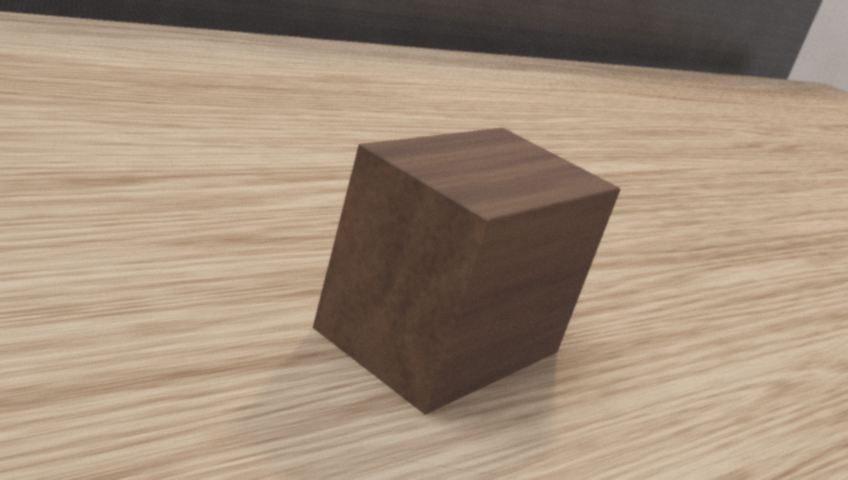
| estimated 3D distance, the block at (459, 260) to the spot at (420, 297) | 20 mm. |
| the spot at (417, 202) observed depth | 272 mm. |
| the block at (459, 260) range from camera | 265 mm. |
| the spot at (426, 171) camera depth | 277 mm. |
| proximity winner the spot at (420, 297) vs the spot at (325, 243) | The spot at (420, 297). |
